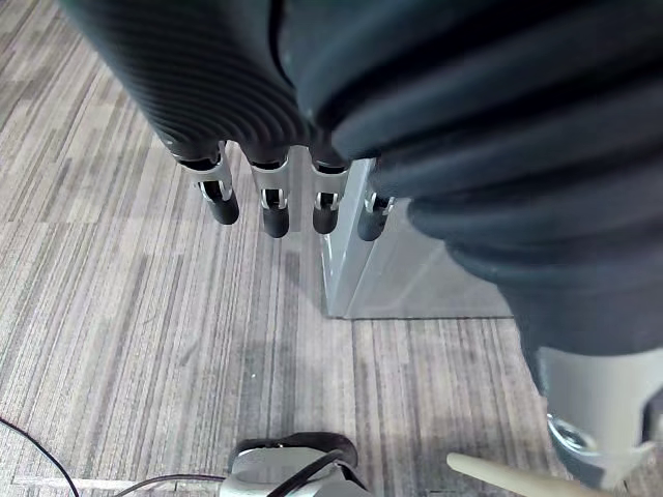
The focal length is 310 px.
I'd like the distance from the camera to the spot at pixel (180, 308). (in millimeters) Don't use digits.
five hundred seventy millimetres
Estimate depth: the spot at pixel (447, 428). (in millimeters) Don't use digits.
five hundred seven millimetres
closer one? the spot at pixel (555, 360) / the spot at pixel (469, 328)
the spot at pixel (555, 360)
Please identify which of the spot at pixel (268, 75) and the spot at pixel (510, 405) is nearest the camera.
the spot at pixel (268, 75)
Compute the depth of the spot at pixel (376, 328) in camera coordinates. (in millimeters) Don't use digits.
five hundred seventy millimetres
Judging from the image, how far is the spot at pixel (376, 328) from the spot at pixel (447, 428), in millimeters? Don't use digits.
one hundred ninety-two millimetres
